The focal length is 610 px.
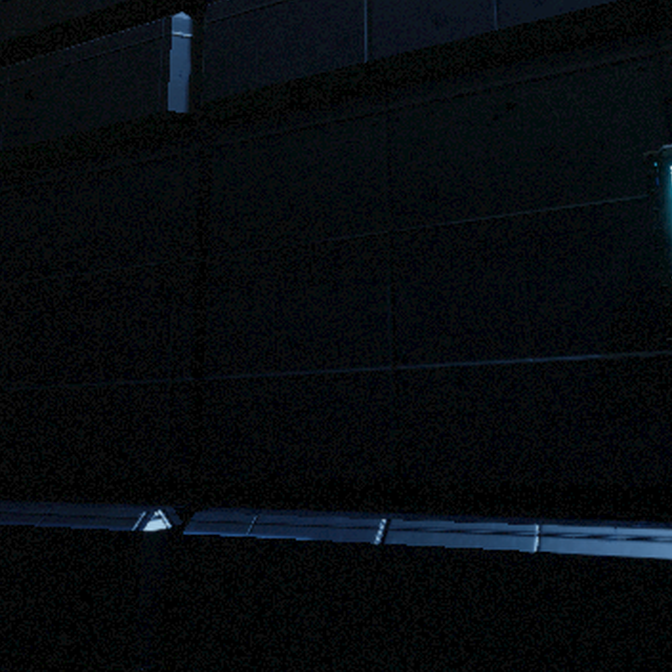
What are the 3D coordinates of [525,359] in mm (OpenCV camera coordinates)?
(946, 109, 2955)

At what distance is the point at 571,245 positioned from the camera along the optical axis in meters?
2.86

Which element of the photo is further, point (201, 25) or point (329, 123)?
point (201, 25)

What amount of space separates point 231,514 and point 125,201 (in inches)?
87.7

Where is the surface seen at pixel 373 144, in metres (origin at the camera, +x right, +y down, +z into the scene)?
(0.22, -1.13, 3.45)

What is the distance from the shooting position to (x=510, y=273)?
3012 mm

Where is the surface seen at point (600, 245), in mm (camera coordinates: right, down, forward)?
(1294, -443, 2791)

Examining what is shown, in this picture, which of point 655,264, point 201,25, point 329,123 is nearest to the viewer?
point 655,264

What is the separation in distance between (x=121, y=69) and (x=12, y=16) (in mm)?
1376

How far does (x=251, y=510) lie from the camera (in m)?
3.66

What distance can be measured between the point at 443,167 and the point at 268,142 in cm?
122

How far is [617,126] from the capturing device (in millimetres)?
2764

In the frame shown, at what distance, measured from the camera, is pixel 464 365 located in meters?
3.11

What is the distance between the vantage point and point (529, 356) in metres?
2.95

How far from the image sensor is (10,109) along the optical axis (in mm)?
4735

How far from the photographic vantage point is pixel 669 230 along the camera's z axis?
252 centimetres

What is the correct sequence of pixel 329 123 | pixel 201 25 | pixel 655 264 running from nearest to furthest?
pixel 655 264 → pixel 329 123 → pixel 201 25

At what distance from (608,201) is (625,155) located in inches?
9.7

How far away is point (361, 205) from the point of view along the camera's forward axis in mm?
3467

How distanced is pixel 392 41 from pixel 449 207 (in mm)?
989

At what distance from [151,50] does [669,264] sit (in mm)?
3515
